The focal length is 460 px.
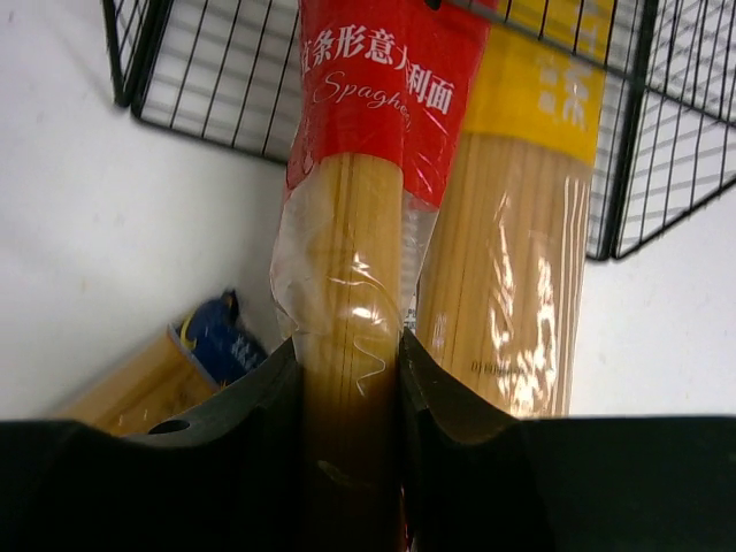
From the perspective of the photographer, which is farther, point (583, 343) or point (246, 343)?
point (583, 343)

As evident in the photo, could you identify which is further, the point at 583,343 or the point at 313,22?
the point at 583,343

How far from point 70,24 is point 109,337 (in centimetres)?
12.9

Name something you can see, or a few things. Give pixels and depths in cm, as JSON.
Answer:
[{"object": "yellow packet", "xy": [523, 230], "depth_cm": 19.8}, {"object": "red packet", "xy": [362, 173], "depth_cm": 11.7}]

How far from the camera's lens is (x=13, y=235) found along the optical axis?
0.176 metres

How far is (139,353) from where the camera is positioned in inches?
6.97

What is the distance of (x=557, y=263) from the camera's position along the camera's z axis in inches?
7.93

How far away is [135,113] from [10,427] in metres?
0.189

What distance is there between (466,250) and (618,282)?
0.372 feet

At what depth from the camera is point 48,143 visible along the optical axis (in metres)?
0.181

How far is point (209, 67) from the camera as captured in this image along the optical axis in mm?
198

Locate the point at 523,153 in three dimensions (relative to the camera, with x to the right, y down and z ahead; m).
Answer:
(0.068, -0.055, 0.200)

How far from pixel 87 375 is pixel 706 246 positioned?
0.335 metres

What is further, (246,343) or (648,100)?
(648,100)

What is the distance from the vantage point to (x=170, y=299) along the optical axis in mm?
191

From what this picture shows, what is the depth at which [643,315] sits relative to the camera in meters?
0.257

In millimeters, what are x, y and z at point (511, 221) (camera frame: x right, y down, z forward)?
(61, -25, 197)

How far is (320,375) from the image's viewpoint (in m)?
0.107
